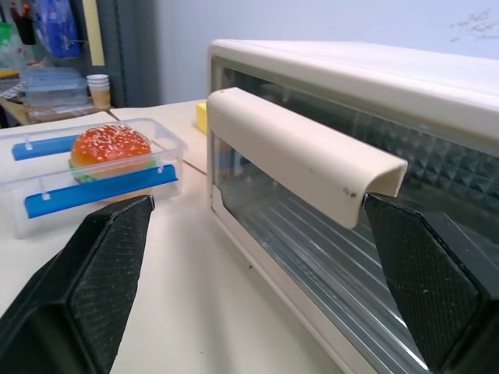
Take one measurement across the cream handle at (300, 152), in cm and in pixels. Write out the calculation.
Physical span ≈ 3.3 cm
Opposite edges: (285, 187), (314, 121)
Span in pixels = √((314 − 285)² + (187 − 121)²) = 72 px
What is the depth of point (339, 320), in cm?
19.3
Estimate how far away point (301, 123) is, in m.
0.142
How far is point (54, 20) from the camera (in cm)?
100.3
